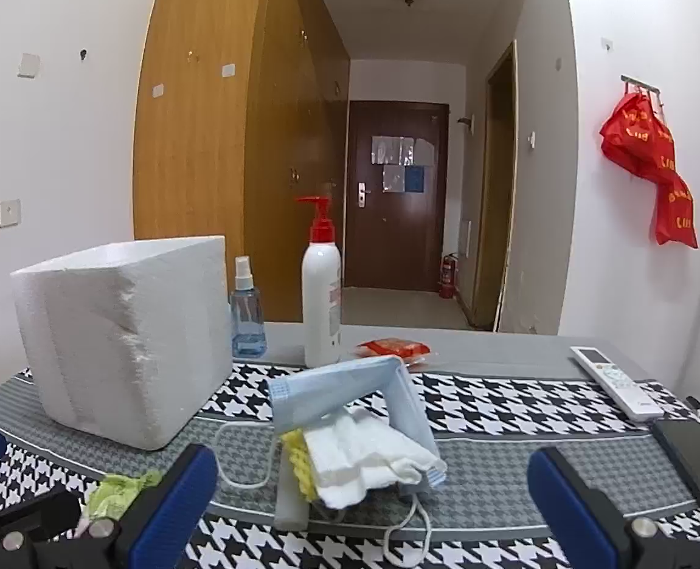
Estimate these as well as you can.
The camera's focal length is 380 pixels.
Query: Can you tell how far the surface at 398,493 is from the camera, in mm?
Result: 233 mm.
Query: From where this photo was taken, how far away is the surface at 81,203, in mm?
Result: 1180 mm.
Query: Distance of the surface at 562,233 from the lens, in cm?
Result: 128.4 cm.
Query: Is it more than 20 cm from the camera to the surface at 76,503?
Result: No.
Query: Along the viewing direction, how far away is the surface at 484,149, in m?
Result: 2.660 m.
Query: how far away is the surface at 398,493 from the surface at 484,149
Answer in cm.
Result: 289.8 cm.
